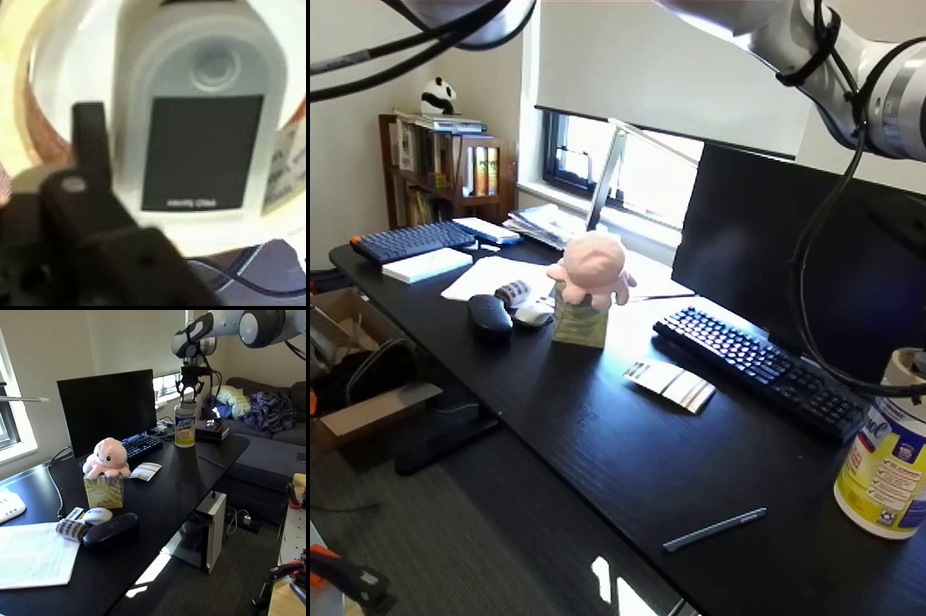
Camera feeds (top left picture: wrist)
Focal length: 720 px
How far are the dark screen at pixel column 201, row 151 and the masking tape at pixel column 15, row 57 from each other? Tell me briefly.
The distance is about 49mm.

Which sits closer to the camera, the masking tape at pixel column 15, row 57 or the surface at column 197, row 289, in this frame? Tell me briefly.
Should be the surface at column 197, row 289.

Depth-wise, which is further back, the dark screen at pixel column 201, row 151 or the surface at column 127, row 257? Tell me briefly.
The dark screen at pixel column 201, row 151, by depth.

